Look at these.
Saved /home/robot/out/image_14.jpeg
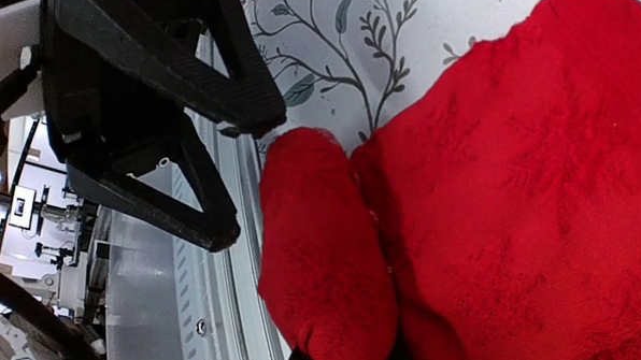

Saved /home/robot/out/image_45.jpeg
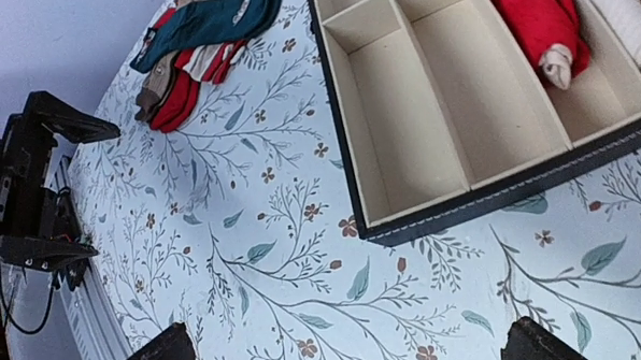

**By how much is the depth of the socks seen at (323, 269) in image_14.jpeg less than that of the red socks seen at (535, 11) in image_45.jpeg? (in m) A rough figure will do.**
0.10 metres

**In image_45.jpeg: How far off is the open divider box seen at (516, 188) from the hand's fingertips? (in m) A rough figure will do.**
0.13 metres

